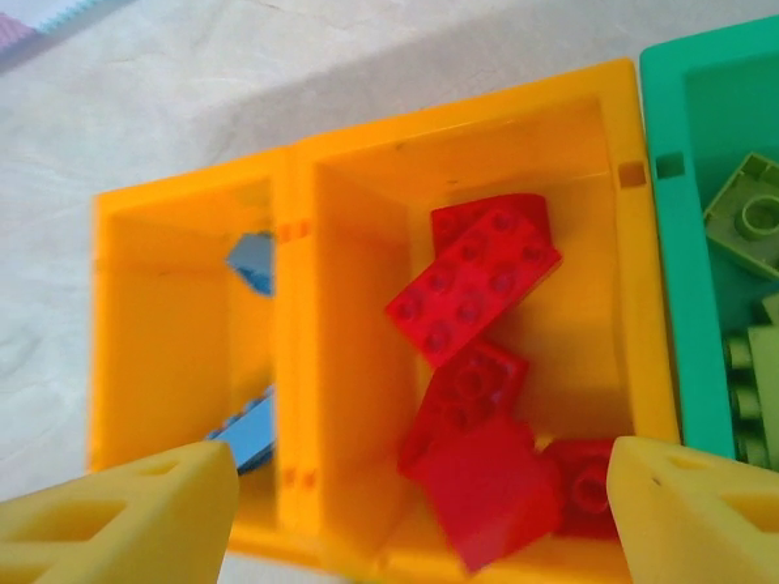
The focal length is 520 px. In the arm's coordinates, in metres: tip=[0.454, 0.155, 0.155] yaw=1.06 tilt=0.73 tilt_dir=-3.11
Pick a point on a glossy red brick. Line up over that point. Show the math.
Glossy red brick: pixel (501, 258)
Spot straight below the gripper: (556, 396)
Gap right in the picture ≈ -0.010 m
Gap up in the picture ≈ 0.054 m
Picture right, in the arm's axes = (cos(yaw), sin(yaw)) = (cos(1.06), sin(1.06)) = (0.489, 0.872)
Picture up, in the arm's axes = (-sin(yaw), cos(yaw)) = (-0.872, 0.489)
Move = gap right × picture right + gap up × picture up = -0.010 × (0.489, 0.872) + 0.054 × (-0.872, 0.489) = (-0.052, 0.018) m
Goal = tip + move = (0.454, 0.155) + (-0.052, 0.018) = (0.402, 0.173) m
Length of the move = √((-0.052)² + 0.018²) = 0.055 m
Lined up before moving (within 0.02 m)? 0.055 ≥ 0.02, so no
